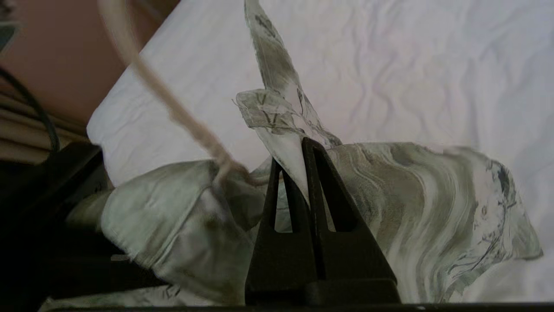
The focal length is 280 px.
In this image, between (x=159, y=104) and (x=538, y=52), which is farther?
(x=159, y=104)

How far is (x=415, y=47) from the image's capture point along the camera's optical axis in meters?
0.499

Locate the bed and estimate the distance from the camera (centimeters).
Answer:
(389, 65), 51.1 centimeters

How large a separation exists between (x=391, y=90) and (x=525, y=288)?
0.336 meters

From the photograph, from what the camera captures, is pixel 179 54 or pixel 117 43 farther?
pixel 117 43

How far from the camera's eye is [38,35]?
1171mm

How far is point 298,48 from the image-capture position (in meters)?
0.612

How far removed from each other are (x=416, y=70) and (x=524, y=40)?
156 mm

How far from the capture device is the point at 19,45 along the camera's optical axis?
3.770 ft

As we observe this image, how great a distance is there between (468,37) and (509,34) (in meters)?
0.056

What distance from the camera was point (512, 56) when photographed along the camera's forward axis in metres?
0.429

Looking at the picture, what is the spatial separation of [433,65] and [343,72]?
0.159 m

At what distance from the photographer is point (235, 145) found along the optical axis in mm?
610

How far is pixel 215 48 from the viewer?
73.0cm

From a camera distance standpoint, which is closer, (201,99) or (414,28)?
(414,28)

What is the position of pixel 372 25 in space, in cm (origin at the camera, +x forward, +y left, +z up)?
(54.6, -18.7, 26.1)

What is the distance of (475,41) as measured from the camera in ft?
1.499

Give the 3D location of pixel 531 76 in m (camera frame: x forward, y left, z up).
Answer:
(0.412, -0.381, 0.122)
